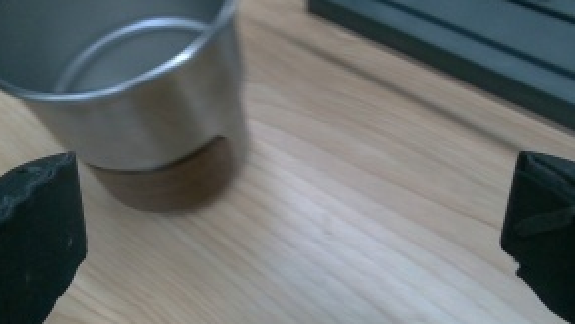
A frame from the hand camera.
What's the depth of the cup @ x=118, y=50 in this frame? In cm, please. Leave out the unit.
16.1

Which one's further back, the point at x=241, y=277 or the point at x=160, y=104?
point at x=241, y=277

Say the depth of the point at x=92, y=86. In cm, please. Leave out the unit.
15.8

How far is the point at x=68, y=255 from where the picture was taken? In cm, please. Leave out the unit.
7.9

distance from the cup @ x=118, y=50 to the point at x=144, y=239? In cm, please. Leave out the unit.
7.5

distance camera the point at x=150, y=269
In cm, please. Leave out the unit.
16.3

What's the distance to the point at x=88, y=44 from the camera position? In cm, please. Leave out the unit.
15.8

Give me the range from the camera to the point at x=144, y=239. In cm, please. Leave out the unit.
16.9

